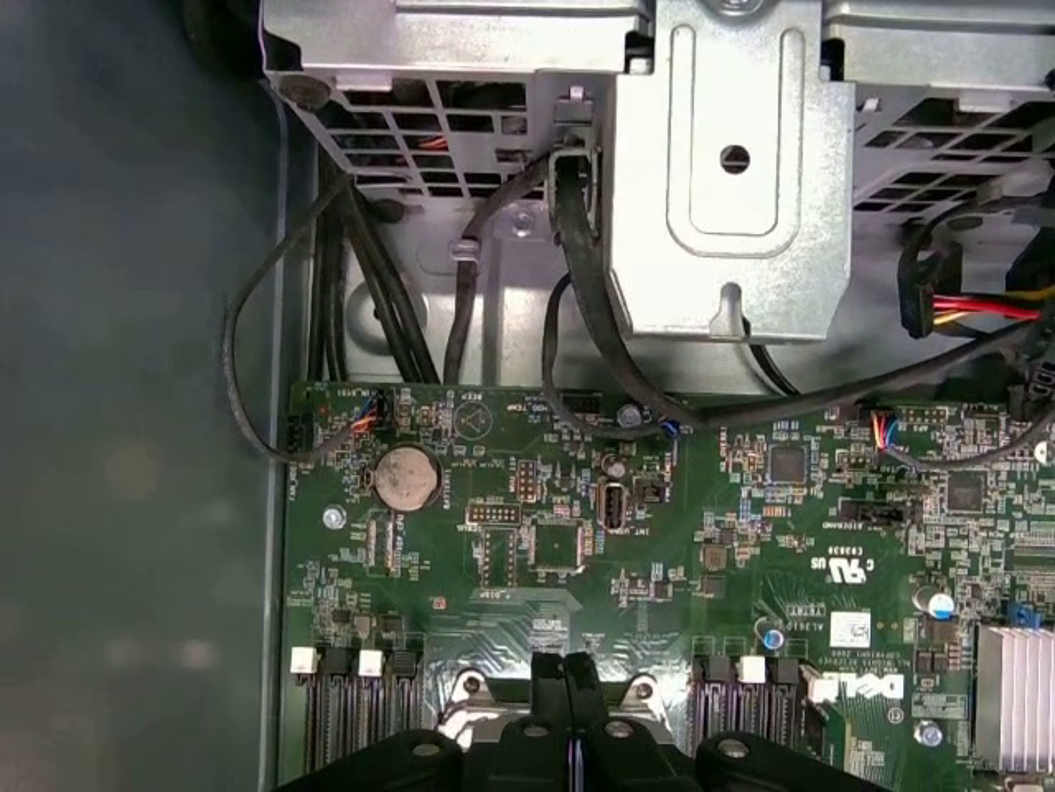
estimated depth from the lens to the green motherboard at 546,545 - 0.211 metres
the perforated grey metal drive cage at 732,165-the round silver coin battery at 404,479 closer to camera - the perforated grey metal drive cage
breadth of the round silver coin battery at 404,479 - 0.022 metres
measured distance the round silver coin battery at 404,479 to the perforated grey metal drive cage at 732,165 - 0.130 metres
